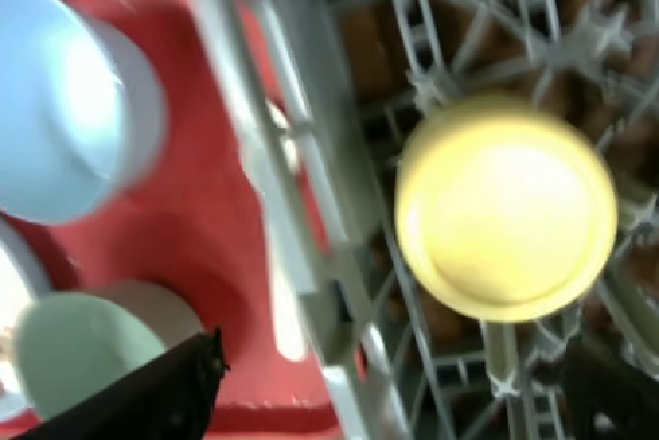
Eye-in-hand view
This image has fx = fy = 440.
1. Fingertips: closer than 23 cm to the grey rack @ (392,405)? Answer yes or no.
Yes
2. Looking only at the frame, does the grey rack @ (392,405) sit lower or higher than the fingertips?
Lower
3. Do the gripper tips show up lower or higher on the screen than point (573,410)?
Higher
